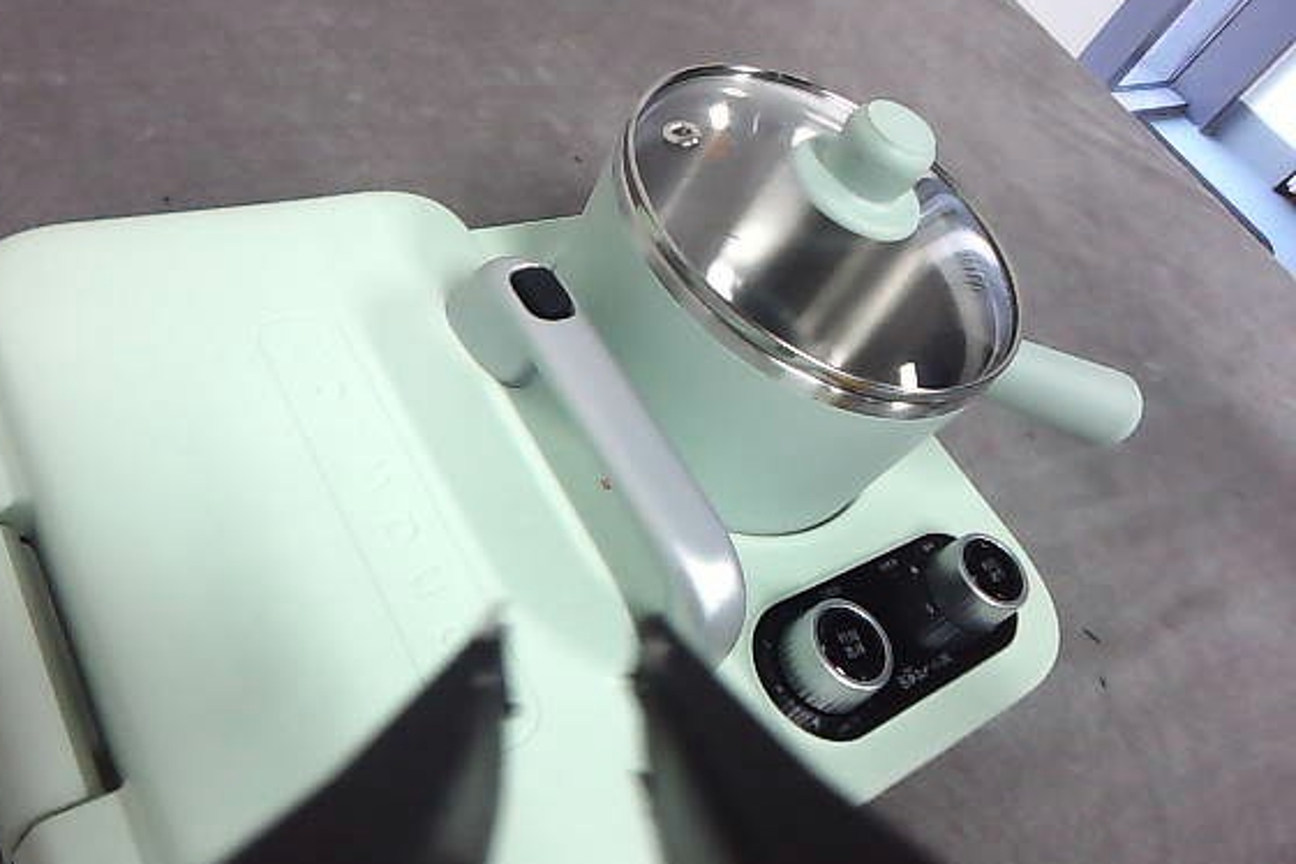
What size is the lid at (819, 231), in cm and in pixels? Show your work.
Physical size ≈ 15.2 cm
Edge pixels: (625, 134), (1017, 330)
Apparent size = √((1017 - 625)² + (330 - 134)²) = 438 px
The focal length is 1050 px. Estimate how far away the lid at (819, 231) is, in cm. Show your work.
Distance = focal length × physical size / apparent size = 1050 × 15.2 / 438 = 36.4 cm
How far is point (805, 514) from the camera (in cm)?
38.6
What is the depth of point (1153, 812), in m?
0.46
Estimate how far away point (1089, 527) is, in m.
0.56
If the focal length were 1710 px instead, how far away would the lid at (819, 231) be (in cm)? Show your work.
Distance = focal length × physical size / apparent size = 1710 × 15.2 / 438 = 59.3 cm
